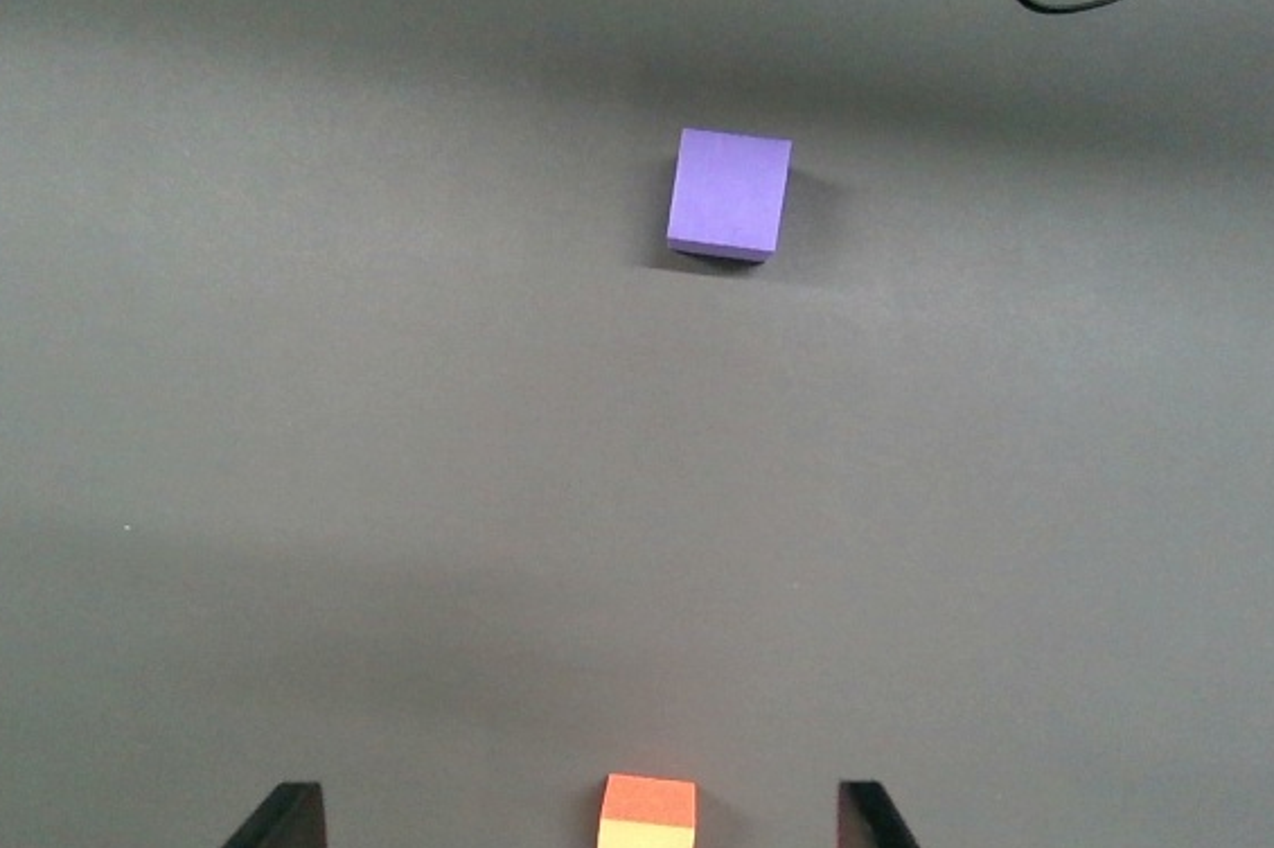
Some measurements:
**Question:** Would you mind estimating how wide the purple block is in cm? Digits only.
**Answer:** 5.9

